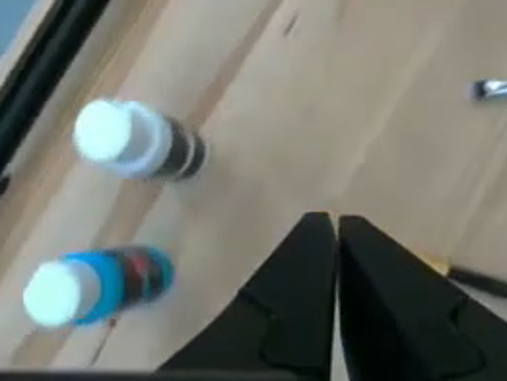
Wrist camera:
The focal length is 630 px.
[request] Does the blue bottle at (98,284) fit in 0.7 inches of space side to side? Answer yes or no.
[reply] No.
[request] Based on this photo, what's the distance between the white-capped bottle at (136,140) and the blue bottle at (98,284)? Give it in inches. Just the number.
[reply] 2.6
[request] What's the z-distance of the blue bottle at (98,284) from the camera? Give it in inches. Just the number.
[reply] 11.0
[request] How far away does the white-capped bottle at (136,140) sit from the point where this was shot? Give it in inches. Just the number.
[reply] 10.9
